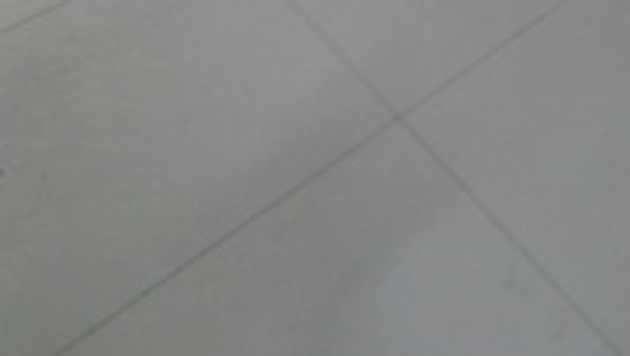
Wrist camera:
(1) How far is the point at [70, 340] from where the picture was taken (inches)? Number only.
Solution: 7.5
(2) How far is the point at [382, 205] from where the picture was taken (inches)? Number only.
Solution: 8.5
(3) How far is the point at [188, 29] from where the picture was taken (inches)? Number only.
Solution: 9.2
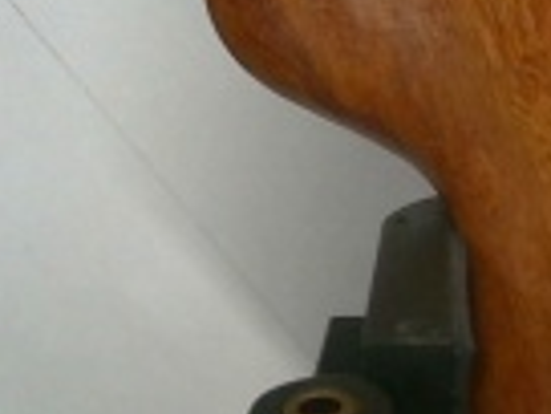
(4) How far is the point at [508, 123] from where the picture was taken (inches)? Number only.
Solution: 3.1
(5) How far is the point at [293, 180] from where the picture was taken (inches)? Number only.
Solution: 7.7
(6) How far is the point at [374, 391] from where the picture was taken (inches)? Number only.
Solution: 2.8
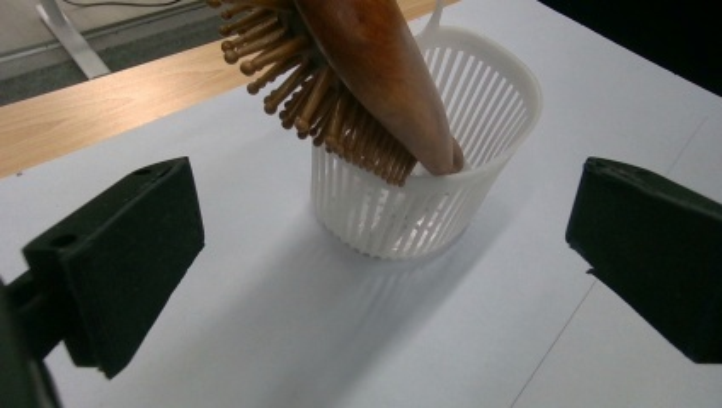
(7) How far is the point at [116, 315] from where the picture was taken (inches)? Number only.
Solution: 2.4
(8) How far is the point at [40, 215] from where the picture was taken (inches)? Number only.
Solution: 8.7
(9) How far is the basket at [443, 182] from where the picture was taken (inches)? Number only.
Solution: 6.3
